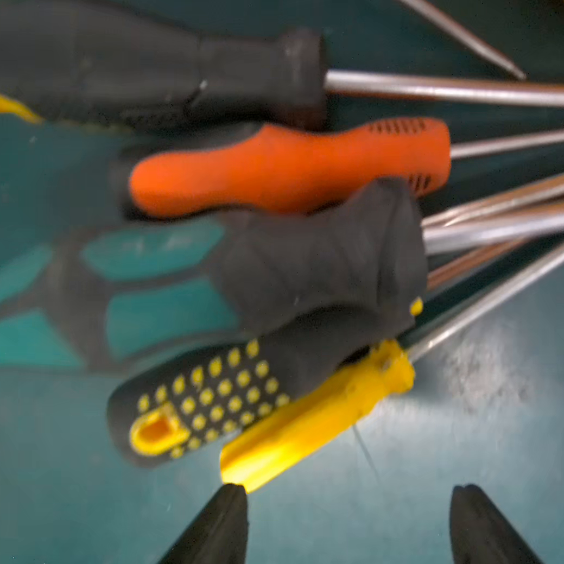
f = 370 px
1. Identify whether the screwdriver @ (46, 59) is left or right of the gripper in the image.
left
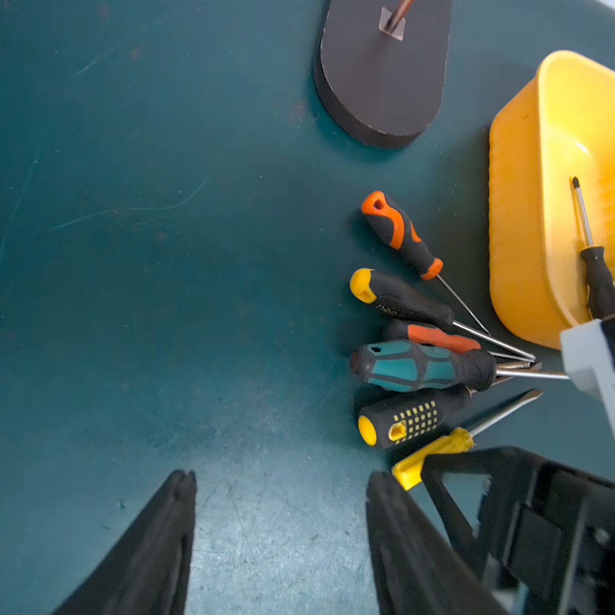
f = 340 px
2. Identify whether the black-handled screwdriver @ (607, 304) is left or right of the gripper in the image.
right
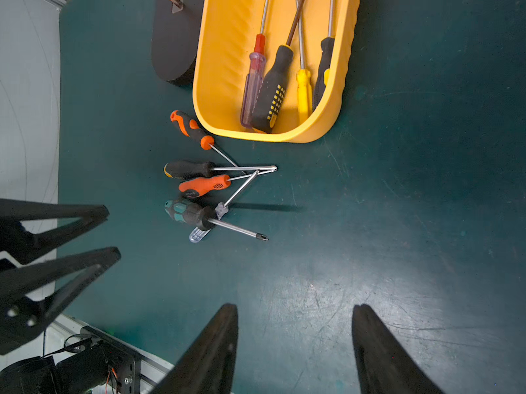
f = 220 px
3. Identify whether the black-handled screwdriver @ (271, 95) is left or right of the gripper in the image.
left
